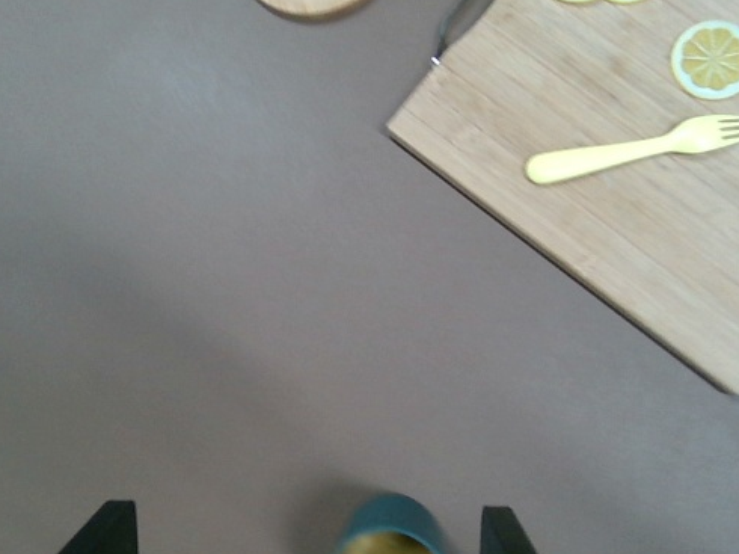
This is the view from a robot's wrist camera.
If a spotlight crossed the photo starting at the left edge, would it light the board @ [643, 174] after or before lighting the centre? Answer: after
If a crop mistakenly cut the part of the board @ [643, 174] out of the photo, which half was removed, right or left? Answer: right
